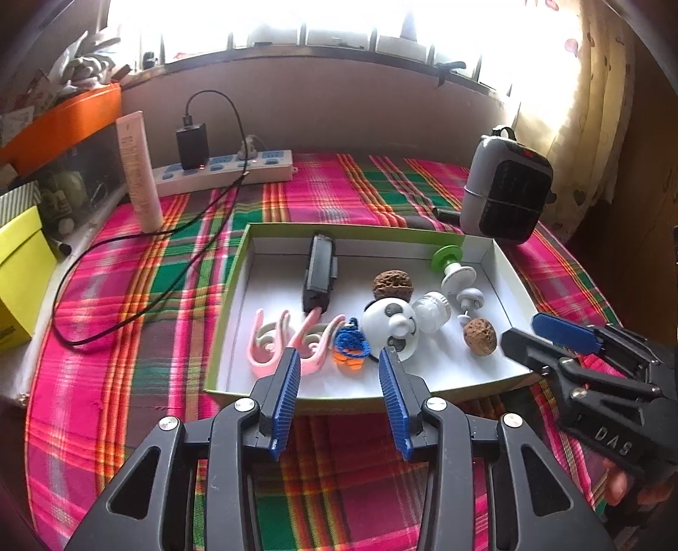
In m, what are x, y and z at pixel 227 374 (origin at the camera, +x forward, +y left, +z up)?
(0.147, 0.069, -0.054)

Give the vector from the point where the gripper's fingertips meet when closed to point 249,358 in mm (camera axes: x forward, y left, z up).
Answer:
(14, 52, -7)

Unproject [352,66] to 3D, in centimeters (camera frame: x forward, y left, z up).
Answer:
(36.6, -2.6, 42.3)

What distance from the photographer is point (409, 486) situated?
0.116 meters

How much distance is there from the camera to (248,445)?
63 mm

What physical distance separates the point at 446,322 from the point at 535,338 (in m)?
0.089

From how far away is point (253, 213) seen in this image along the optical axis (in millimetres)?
278

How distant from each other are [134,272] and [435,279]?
296 millimetres

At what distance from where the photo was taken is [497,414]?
0.147 meters

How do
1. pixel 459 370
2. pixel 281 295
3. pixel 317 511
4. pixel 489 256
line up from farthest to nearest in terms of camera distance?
pixel 489 256 > pixel 281 295 > pixel 459 370 > pixel 317 511

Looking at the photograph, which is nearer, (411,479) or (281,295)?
(411,479)

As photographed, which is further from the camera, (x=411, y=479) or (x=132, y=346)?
(x=132, y=346)

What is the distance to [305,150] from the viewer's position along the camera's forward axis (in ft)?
1.542

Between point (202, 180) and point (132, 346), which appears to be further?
point (202, 180)

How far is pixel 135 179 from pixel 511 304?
40.2 cm

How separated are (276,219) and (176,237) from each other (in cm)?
11.6

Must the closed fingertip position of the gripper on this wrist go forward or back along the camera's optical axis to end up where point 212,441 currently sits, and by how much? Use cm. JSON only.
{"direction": "back", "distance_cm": 7.3}

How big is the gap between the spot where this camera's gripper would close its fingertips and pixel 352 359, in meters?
0.034

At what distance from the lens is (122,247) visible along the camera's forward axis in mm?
226

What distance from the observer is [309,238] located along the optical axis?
0.730 feet

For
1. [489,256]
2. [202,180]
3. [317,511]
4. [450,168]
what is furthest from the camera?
[450,168]

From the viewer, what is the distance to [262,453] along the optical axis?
0.208 feet

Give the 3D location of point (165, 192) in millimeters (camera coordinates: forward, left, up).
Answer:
(305, 257, 140)

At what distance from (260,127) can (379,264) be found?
0.386 m

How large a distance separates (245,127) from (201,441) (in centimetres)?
51.3

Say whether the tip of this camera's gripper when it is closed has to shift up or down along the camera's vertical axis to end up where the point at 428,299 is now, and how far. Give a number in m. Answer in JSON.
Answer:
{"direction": "up", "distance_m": 0.027}

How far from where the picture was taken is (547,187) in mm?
222
